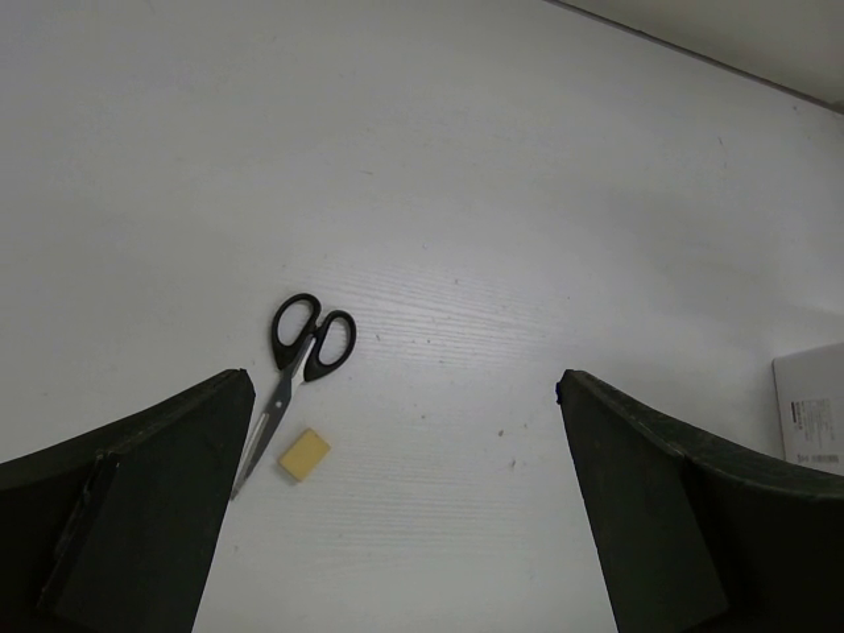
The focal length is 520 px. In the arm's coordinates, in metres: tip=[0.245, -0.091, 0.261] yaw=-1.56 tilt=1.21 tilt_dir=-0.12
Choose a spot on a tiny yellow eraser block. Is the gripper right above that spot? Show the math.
Tiny yellow eraser block: pixel (309, 449)
Spot straight below the gripper: (304, 443)
Gap right in the picture ≈ 0.004 m
Gap up in the picture ≈ -0.004 m
Picture right, in the arm's axes = (cos(yaw), sin(yaw)) = (cos(-1.56), sin(-1.56)) = (0.011, -1.000)
Picture up, in the arm's axes = (-sin(yaw), cos(yaw)) = (1.000, 0.011)
Move = gap right × picture right + gap up × picture up = 0.004 × (0.011, -1.000) + (-0.004) × (1.000, 0.011) = (-0.004, -0.004) m
Target = tip + move = (0.245, -0.091) + (-0.004, -0.004) = (0.241, -0.095) m
Distance to move = √((-0.004)² + (-0.004)²) = 0.006 m
Lined up (within 0.02 m)? 0.006 < 0.02, so yes
